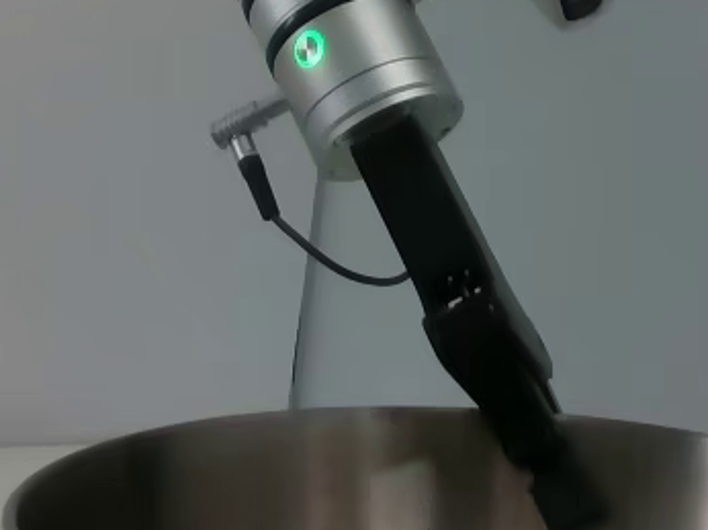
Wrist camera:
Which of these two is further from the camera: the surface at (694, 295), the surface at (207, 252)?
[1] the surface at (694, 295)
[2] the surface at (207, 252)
[2] the surface at (207, 252)
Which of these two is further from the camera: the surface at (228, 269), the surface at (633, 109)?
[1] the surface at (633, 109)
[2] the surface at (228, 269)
[2] the surface at (228, 269)
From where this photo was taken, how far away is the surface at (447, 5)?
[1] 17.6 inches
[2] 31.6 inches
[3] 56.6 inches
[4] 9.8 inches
[2] 31.6 inches
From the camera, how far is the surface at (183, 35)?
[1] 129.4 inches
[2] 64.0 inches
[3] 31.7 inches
[3] 31.7 inches
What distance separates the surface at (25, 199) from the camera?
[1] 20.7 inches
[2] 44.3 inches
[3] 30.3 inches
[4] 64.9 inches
[3] 30.3 inches
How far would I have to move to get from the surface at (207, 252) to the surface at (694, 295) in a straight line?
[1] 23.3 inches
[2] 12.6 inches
[2] 12.6 inches
